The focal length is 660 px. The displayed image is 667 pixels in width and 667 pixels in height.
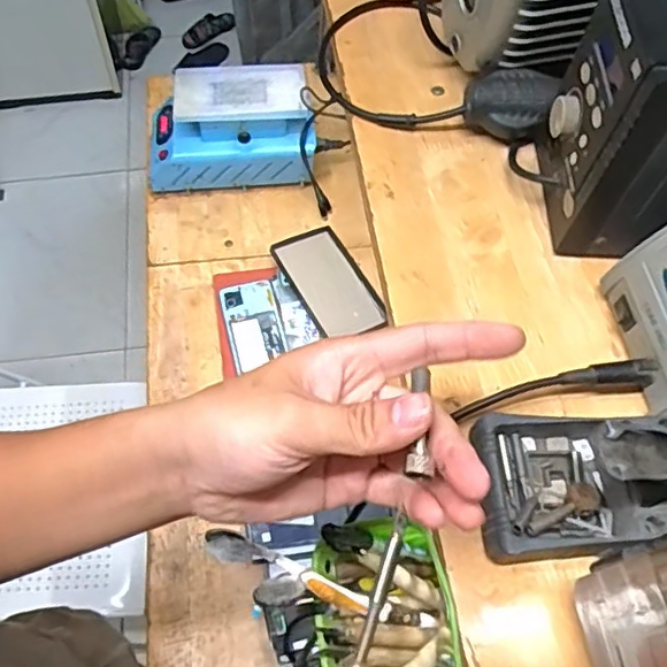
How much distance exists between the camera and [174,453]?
0.30 m

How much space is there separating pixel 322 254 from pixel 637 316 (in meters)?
0.55

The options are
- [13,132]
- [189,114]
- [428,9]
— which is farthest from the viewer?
[13,132]

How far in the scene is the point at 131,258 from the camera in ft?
5.52

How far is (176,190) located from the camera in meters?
0.96

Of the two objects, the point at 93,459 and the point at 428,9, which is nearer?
the point at 93,459

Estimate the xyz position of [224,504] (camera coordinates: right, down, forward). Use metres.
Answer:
(-0.051, 0.079, 0.311)

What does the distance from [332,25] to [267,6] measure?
4.282 feet

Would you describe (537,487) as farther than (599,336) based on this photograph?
No

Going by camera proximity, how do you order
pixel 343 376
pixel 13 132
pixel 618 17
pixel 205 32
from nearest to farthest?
pixel 343 376, pixel 618 17, pixel 13 132, pixel 205 32

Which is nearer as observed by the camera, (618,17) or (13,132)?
(618,17)

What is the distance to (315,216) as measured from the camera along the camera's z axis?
968mm

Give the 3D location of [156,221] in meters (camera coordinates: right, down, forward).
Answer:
(-0.262, -0.167, 0.952)

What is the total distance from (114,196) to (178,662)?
55.15 inches

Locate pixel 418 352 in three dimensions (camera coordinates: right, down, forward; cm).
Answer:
(3.9, 0.8, 31.7)

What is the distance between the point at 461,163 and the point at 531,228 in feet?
0.24

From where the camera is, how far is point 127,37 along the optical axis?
6.497 feet

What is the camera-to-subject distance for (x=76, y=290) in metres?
1.63

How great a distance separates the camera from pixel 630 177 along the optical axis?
16.08 inches

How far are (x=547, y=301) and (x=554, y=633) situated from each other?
20.3 centimetres

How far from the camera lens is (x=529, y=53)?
503mm

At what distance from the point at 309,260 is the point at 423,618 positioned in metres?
0.57

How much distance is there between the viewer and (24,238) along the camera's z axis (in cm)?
167.8
